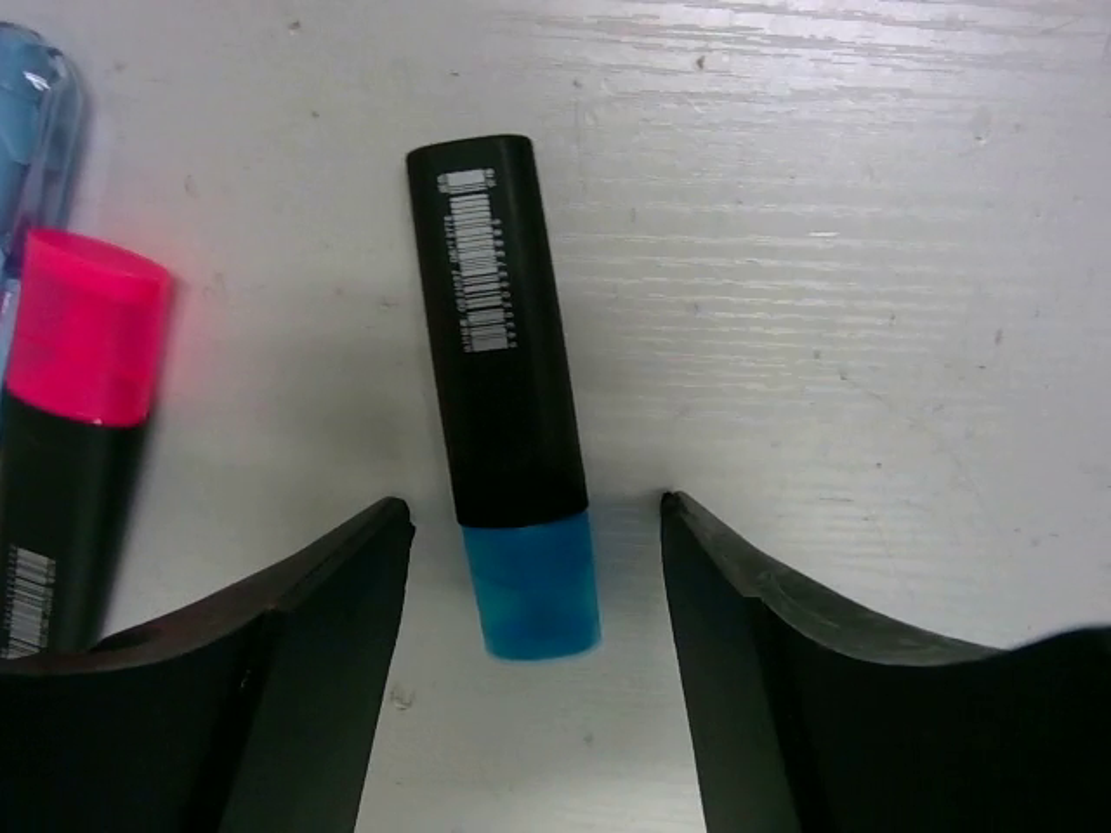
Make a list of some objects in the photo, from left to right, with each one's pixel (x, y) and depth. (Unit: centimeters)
1. clear blue pen: [42, 108]; 12.7 cm
2. black and pink highlighter: [82, 380]; 13.3 cm
3. black and blue highlighter: [500, 363]; 13.2 cm

